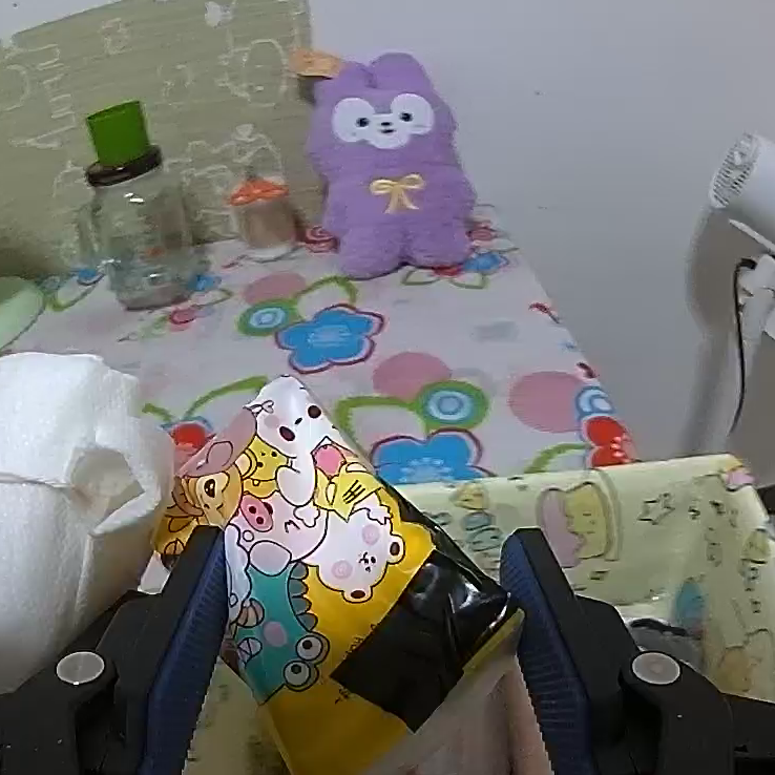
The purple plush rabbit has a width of 122 mm.
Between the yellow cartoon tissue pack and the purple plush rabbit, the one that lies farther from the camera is the purple plush rabbit.
